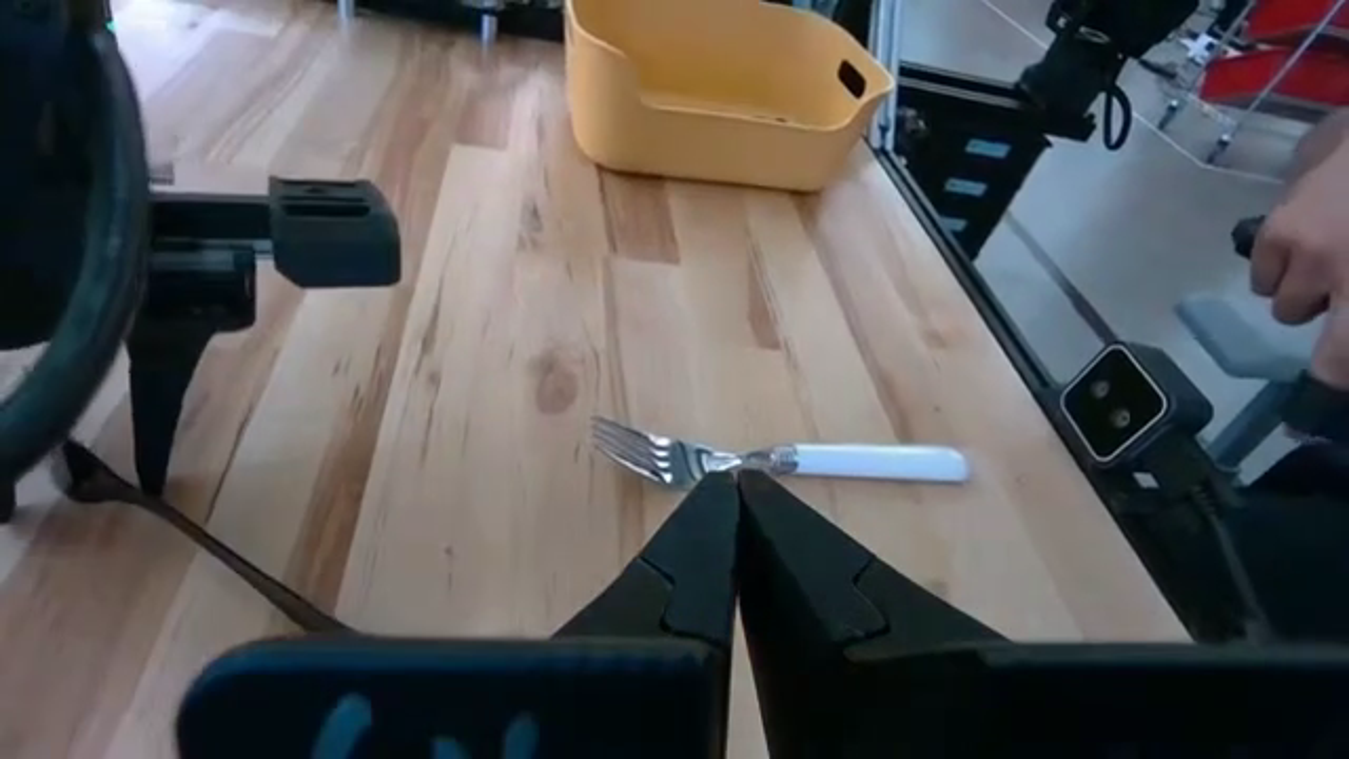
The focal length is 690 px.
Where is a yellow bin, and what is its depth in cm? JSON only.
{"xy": [728, 91], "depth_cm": 52.9}
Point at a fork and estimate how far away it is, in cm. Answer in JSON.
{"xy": [667, 460], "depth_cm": 27.3}
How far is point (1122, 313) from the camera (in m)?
2.226
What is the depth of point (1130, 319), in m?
2.219
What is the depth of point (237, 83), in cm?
41.2
